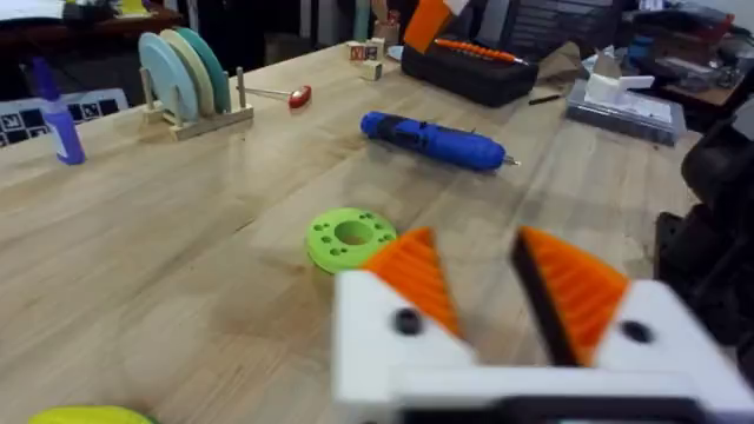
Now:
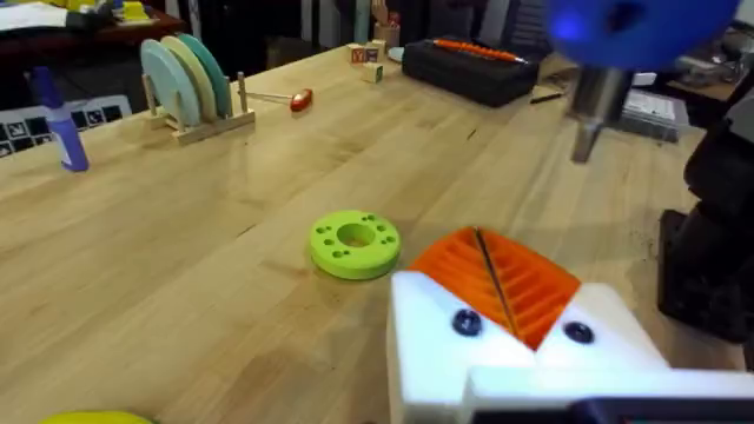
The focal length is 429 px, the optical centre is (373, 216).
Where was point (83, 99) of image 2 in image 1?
[78, 92]
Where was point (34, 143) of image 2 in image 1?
[29, 135]
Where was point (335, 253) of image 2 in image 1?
[332, 251]
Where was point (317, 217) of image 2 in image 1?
[315, 214]
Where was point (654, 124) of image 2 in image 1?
[651, 127]
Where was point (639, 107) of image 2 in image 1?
[636, 110]
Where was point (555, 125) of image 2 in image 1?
[553, 126]
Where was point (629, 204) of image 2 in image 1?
[626, 206]
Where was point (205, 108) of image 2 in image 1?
[203, 103]
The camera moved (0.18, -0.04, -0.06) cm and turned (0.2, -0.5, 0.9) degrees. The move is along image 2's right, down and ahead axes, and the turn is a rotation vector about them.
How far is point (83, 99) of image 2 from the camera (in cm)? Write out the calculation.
Match in image 1: (78, 92)
Lens distortion: small
Corrected for the turn = (78, 92) rotated by (-0.2, 0.5, -0.9) degrees = (82, 99)
Parallax in x = 82 - 83 = -1 px, too small to triangulate
Depth ≈ 138.8 cm
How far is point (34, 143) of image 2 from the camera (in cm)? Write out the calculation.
Match in image 1: (29, 135)
Lens distortion: small
Corrected for the turn = (29, 135) rotated by (-0.2, 0.5, -0.9) degrees = (34, 142)
Parallax in y = 142 - 143 = -1 px, too small to triangulate
Depth ≈ 130.3 cm
